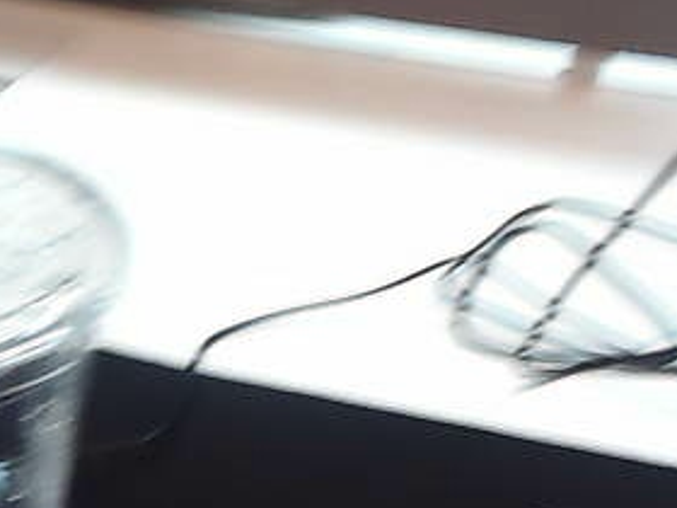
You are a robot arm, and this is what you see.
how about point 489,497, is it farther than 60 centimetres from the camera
no
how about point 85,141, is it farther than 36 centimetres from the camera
yes
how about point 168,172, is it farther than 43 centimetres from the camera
yes
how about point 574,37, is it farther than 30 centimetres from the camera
yes
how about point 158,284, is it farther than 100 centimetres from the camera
no
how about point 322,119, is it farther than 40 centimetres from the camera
yes
